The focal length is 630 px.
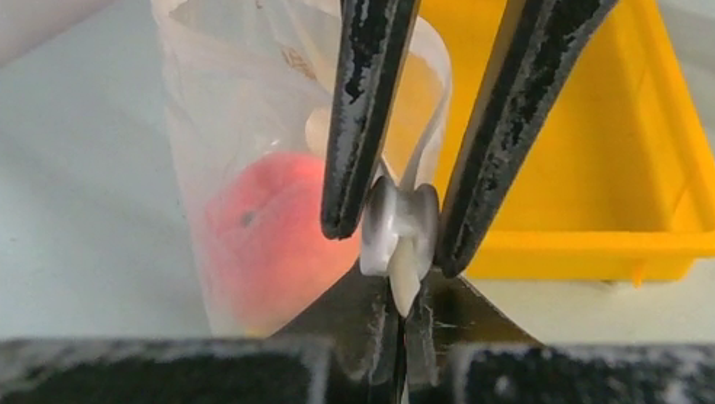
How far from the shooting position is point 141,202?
0.495 m

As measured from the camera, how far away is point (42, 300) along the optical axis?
0.450 metres

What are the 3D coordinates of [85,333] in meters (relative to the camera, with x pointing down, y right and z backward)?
(0.084, -0.176, -0.430)

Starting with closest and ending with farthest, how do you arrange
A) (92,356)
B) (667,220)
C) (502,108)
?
(92,356)
(502,108)
(667,220)

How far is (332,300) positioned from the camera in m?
0.096

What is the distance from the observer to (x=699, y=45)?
532 mm

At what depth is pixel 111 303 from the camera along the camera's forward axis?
442 millimetres

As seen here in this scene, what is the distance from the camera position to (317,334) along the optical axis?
0.272 ft

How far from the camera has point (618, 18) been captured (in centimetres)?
53.7

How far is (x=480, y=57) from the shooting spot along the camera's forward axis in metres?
0.549

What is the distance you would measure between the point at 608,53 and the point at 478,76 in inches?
4.70

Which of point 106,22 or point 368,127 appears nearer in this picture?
point 368,127

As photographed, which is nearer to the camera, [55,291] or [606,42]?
[55,291]

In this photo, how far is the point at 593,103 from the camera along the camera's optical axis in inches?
19.54

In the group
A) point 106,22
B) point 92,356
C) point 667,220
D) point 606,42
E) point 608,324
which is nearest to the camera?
point 92,356

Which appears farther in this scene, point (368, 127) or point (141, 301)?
point (141, 301)

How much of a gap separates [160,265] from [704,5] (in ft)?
1.775

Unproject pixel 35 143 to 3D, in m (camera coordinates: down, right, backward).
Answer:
(-0.051, -0.272, -0.553)

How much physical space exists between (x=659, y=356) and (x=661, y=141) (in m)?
0.453

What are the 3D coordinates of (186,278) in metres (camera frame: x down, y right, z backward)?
(0.051, -0.116, -0.445)

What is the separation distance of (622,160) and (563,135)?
0.049 m

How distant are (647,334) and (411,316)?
0.340m

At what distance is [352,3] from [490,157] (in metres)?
0.028
